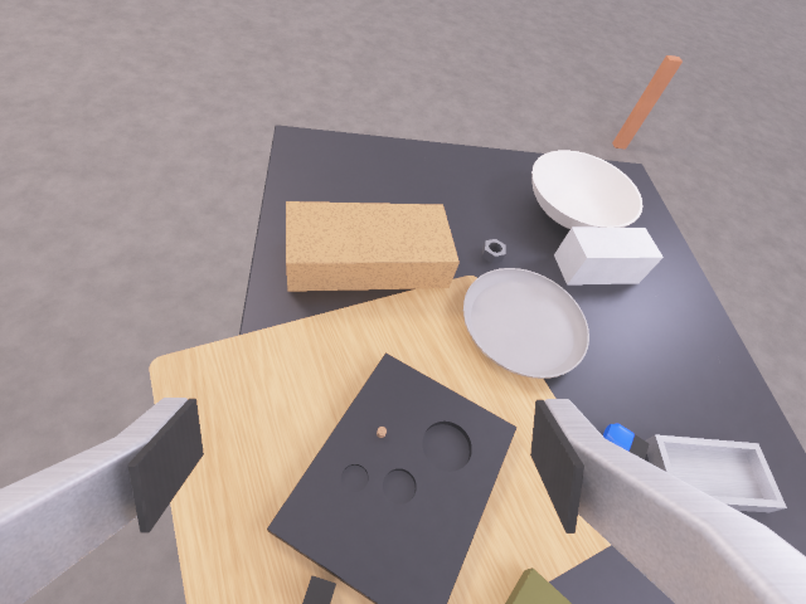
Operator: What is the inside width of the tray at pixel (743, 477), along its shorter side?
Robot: approx. 2 inches
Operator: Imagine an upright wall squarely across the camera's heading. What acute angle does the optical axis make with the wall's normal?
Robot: approx. 53°
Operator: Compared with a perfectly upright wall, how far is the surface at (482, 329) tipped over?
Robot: approx. 90°
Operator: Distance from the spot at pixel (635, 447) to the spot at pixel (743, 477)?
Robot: approx. 4 inches
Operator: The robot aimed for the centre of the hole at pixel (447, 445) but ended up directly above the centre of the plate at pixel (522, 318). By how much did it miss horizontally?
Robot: approx. 7 inches
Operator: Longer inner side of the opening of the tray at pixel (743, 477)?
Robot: approx. 4 inches
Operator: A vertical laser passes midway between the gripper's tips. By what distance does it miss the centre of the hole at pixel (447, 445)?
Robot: approx. 5 inches
